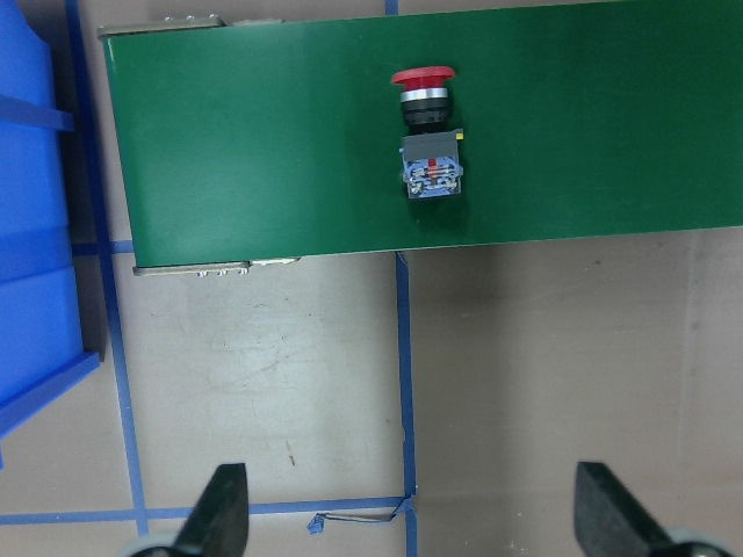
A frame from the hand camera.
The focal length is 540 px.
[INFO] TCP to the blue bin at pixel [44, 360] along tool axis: 0.22 meters.
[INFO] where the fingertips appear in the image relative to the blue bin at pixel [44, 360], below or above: Below.
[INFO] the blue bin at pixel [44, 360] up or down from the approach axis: Down.
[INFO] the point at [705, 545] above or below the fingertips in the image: Below.
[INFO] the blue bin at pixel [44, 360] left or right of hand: Left.
